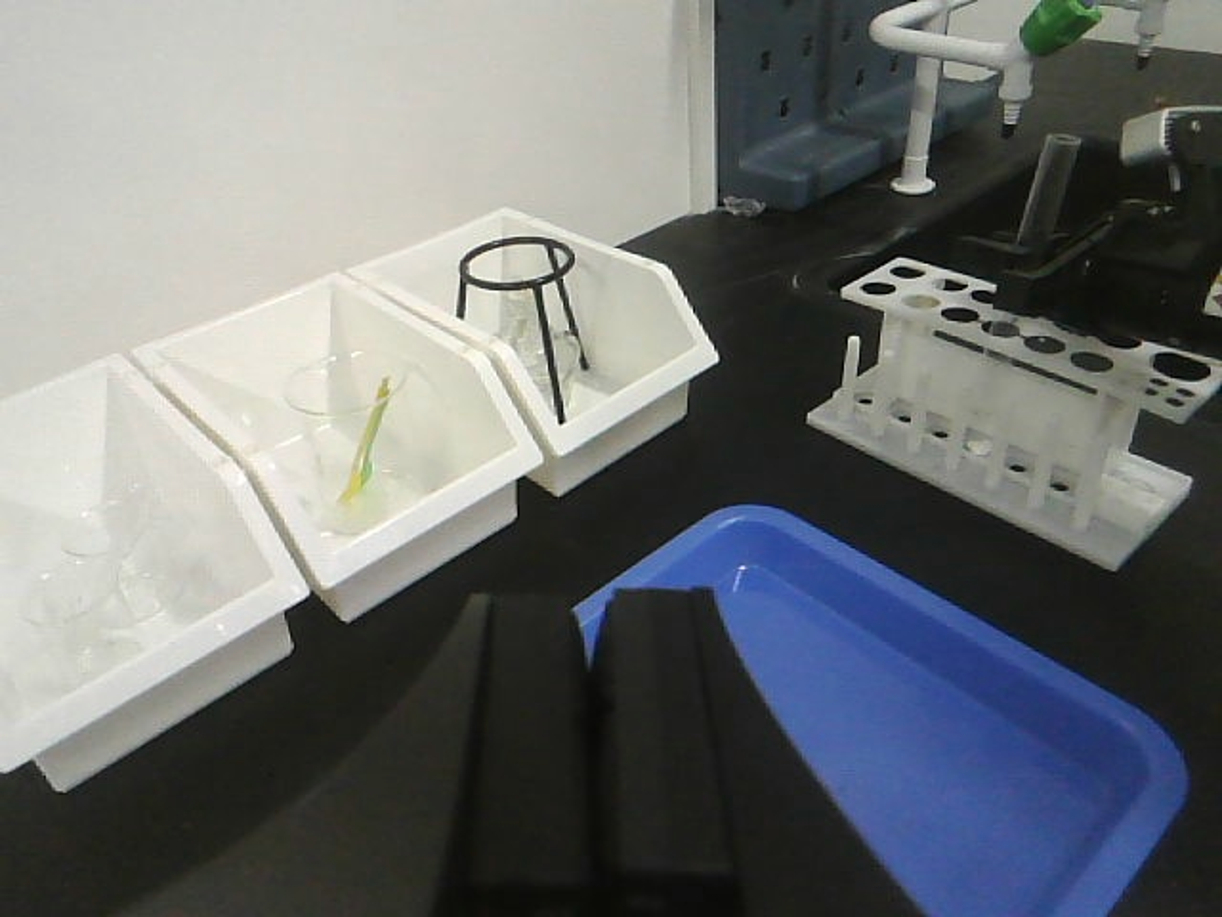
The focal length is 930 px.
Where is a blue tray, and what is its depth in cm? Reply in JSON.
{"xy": [1012, 791], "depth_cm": 43.2}
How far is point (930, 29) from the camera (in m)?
0.92
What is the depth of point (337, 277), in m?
0.69
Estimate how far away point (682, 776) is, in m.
0.08
